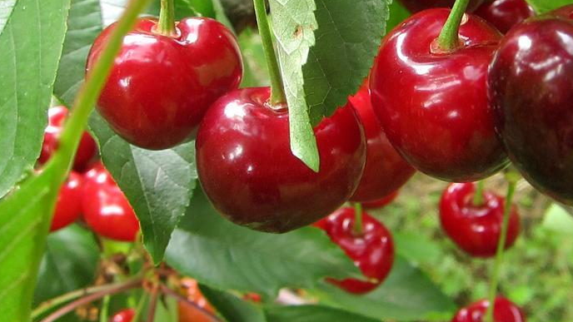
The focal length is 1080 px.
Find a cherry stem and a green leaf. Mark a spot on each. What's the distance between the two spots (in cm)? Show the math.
Cherry stem: at (500, 257), depth ≈ 25.9 cm
Green leaf: at (251, 253), depth ≈ 23.0 cm
Offset in the image plane ≈ 5.7 cm
Depth offset = 25.9 - 23.0 = 2.9 cm
Distance = sqrt(offset in the image plane^2 + depth offset^2) = sqrt(5.7^2 + 2.9^2) = 6.4 cm
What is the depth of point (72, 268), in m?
0.254
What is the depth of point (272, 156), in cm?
15.6
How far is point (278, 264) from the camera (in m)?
0.229
